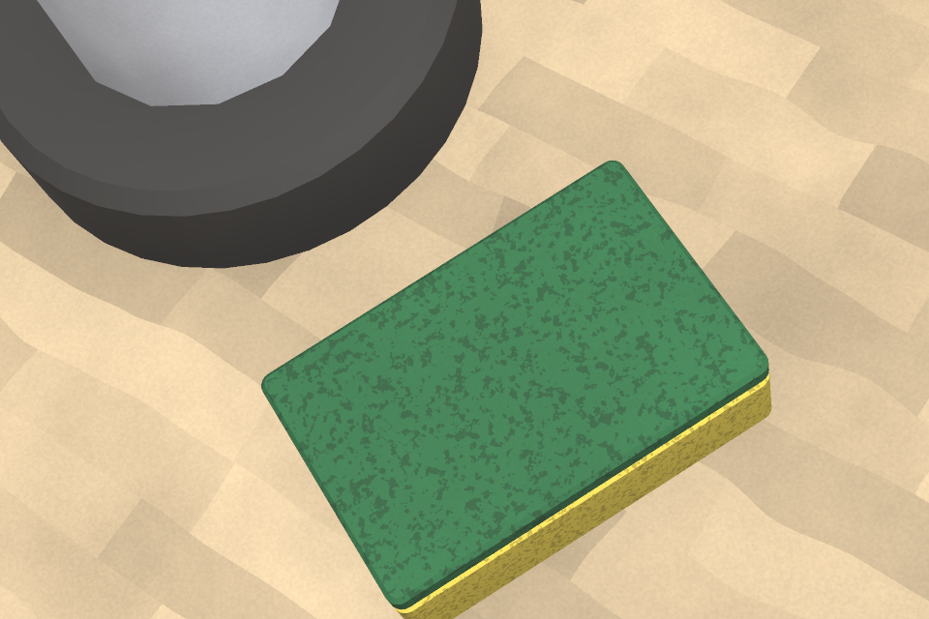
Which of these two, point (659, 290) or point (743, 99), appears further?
point (743, 99)

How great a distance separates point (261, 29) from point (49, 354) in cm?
9.4

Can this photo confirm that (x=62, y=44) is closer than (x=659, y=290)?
No

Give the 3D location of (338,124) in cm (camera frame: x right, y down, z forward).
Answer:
(-2.6, -3.9, 37.9)

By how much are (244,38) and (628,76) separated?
0.301ft

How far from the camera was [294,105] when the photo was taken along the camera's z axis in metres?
0.383

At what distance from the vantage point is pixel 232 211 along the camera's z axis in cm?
38.1

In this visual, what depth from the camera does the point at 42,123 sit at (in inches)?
15.44

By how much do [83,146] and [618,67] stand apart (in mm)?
120

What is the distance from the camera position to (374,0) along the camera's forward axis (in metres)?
0.389

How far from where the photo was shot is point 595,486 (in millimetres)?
350

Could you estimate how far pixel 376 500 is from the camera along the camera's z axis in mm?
352

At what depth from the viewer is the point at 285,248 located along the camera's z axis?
401mm

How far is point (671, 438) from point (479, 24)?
11.6 cm

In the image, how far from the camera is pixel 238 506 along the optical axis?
1.272ft

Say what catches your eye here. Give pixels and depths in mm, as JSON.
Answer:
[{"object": "sponge", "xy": [521, 395], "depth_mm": 355}]

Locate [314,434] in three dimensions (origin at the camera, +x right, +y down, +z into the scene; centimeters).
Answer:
(-3.0, 2.5, 36.0)

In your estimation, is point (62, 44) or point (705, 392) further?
point (62, 44)
